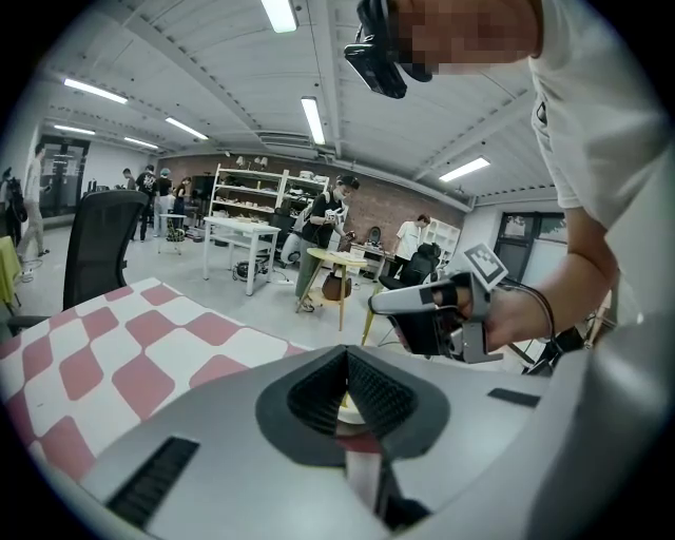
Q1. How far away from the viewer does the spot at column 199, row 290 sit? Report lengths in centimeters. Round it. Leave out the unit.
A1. 149

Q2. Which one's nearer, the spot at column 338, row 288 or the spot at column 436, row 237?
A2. spot at column 338, row 288

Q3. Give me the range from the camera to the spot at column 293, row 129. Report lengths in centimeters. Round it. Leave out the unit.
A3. 269

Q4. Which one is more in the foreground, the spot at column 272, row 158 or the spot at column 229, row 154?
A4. spot at column 229, row 154

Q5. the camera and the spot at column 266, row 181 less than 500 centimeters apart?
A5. yes

